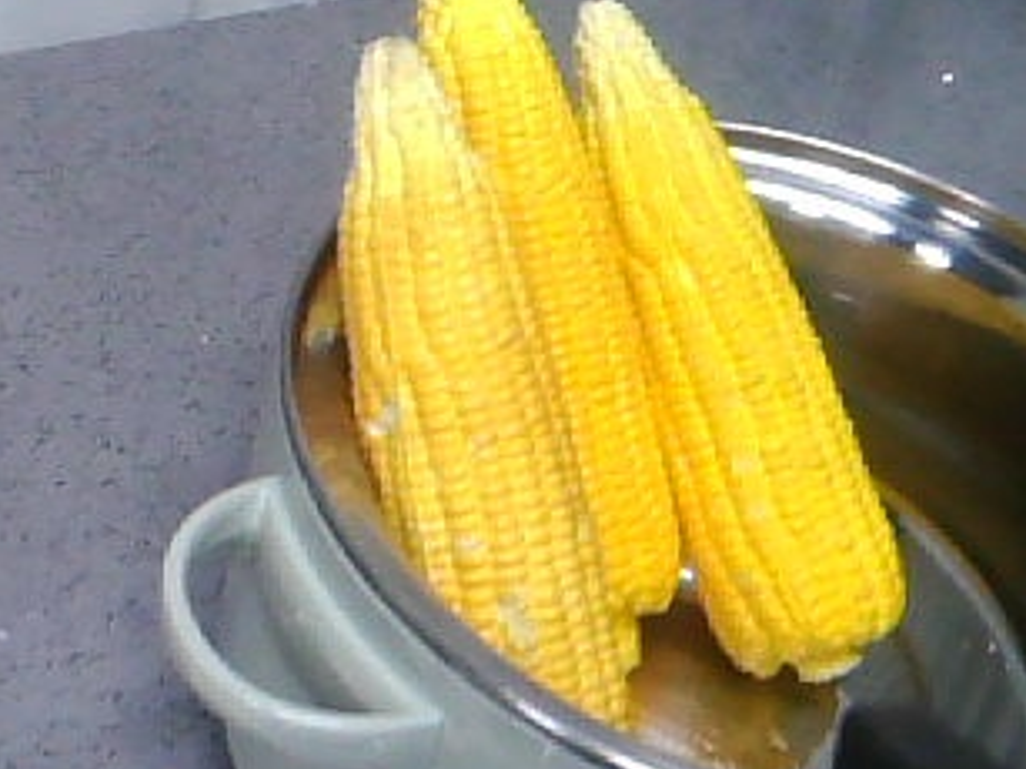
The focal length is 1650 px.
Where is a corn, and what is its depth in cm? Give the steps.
Pixel: (787, 536)
Opposite edges: (631, 15), (829, 678)
Span in the image = sqrt((829 - 631)**2 + (678 - 15)**2) = 692 px
Actual span ~ 18.1 cm
Depth = focal length * actual span / span in the image = 1650 * 18.1 / 692 = 43.2 cm
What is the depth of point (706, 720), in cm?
42.5
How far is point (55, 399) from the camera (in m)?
0.56
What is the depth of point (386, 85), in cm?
37.2
